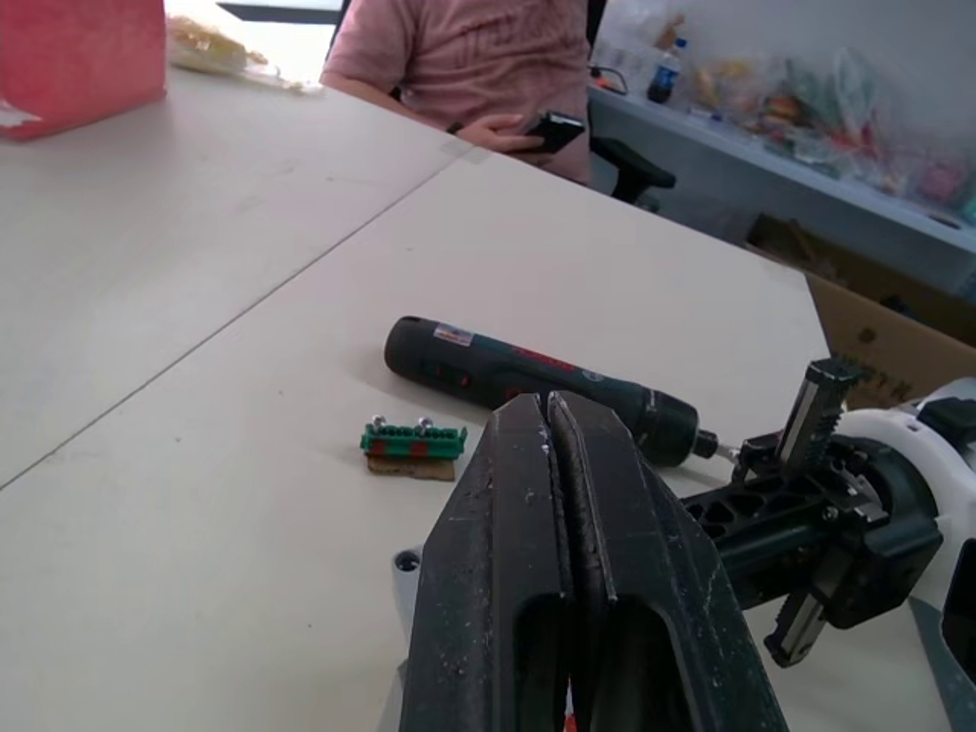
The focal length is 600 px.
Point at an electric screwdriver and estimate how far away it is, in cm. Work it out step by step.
Pixel: (473, 366)
Opposite edges: (389, 337), (717, 448)
Size in the image = sqrt((717 - 389)**2 + (448 - 337)**2) = 346 px
Real size ~ 18.5 cm
Distance = focal length * real size / size in the image = 600 * 18.5 / 346 = 32.1 cm
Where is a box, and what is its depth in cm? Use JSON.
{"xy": [83, 61], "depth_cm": 41.9}
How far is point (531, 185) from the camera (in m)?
0.637
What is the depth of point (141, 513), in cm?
22.4
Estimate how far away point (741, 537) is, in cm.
17.6
